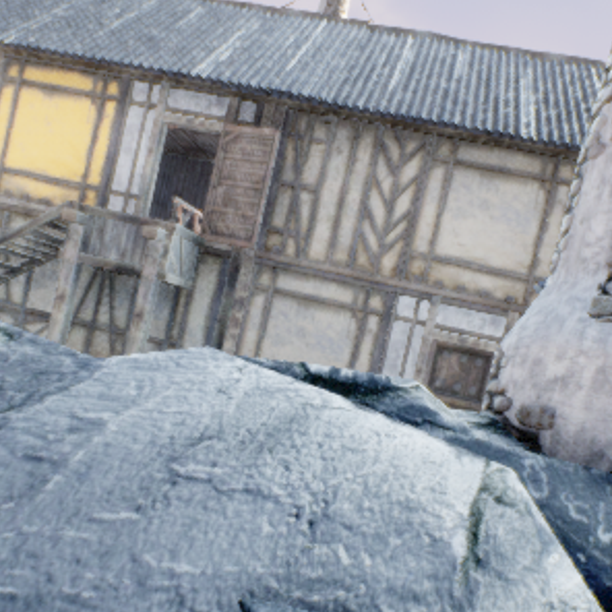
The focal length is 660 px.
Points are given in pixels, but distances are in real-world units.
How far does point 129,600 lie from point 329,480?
3.17 ft

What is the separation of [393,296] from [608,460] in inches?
327

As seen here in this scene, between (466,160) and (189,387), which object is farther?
(466,160)

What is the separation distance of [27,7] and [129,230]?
6867mm

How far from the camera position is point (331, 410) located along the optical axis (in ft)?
10.3

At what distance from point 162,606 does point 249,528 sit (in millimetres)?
443

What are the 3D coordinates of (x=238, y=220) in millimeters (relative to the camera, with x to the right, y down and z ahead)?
(-1252, -1544, 12255)

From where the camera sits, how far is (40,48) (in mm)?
12612

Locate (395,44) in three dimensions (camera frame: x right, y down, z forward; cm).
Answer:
(191, -558, 1467)

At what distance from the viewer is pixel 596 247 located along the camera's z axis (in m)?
4.33

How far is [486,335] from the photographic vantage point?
11873mm

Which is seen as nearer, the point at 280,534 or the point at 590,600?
the point at 280,534

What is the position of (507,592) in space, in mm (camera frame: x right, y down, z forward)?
(847, 1213, 2733)

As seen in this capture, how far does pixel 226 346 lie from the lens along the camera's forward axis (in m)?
12.5

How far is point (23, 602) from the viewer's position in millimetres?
2075

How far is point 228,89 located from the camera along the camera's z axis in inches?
483

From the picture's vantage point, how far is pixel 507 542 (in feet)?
9.61

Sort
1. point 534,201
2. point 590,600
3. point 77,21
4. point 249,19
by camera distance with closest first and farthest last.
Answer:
point 590,600 < point 534,201 < point 77,21 < point 249,19

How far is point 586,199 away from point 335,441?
8.79ft

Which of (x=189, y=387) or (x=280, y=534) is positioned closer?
(x=280, y=534)

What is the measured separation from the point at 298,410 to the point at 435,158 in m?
9.94

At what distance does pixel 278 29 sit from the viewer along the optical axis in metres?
14.7

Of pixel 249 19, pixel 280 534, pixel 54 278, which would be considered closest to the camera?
pixel 280 534
